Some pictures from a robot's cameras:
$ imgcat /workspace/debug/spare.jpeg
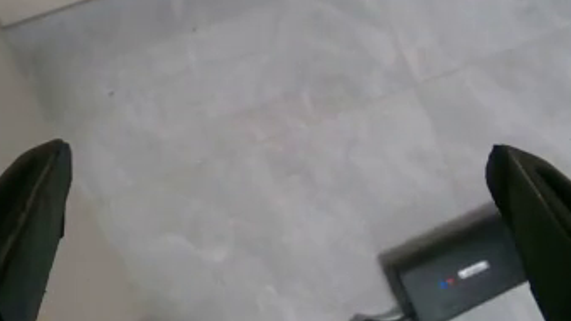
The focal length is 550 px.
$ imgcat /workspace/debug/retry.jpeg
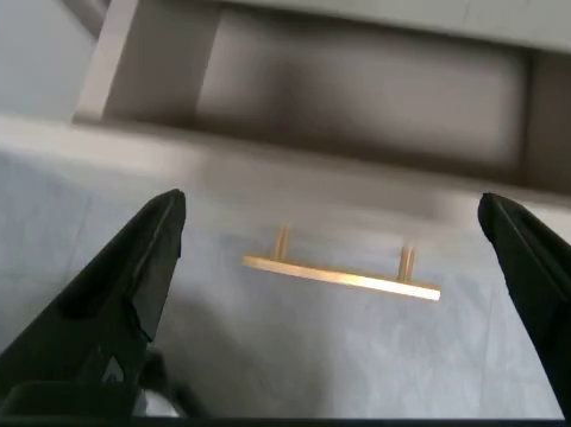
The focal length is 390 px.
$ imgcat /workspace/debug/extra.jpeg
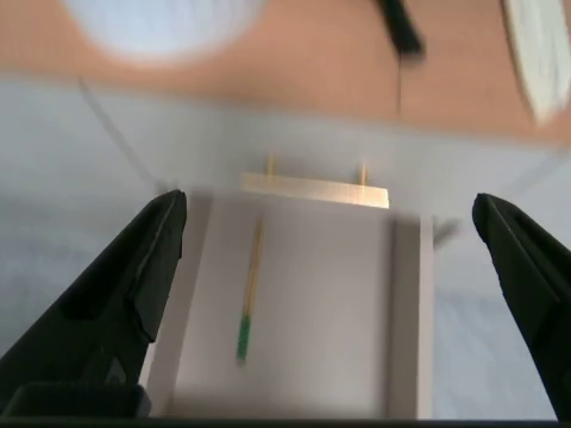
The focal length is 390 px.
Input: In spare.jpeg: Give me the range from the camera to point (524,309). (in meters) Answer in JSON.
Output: {"value_m": 0.804}
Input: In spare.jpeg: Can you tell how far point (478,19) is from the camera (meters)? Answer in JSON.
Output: {"value_m": 0.860}
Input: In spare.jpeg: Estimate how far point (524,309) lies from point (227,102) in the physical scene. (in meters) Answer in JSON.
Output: {"value_m": 0.515}
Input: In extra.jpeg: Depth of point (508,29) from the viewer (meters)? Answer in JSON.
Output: {"value_m": 0.290}
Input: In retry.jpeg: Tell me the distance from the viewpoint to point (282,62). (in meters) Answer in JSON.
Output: {"value_m": 0.387}
